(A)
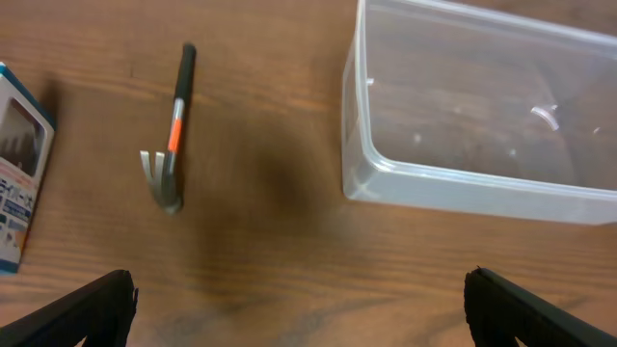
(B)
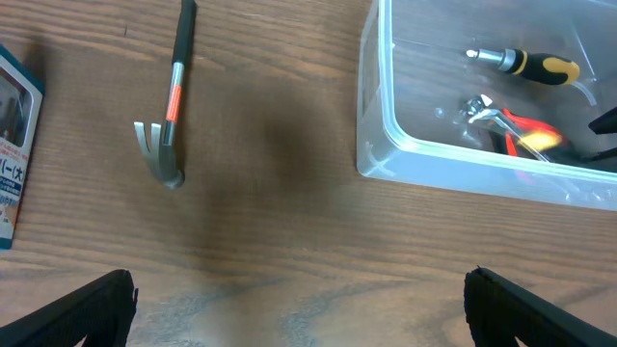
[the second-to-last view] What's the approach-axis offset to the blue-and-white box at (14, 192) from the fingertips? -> ~12.8 centimetres.
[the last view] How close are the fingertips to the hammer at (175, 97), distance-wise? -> ~20.9 centimetres.
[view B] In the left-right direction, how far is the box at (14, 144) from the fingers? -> 21.2 centimetres to the left.
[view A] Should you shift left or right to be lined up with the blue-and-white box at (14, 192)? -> Left.
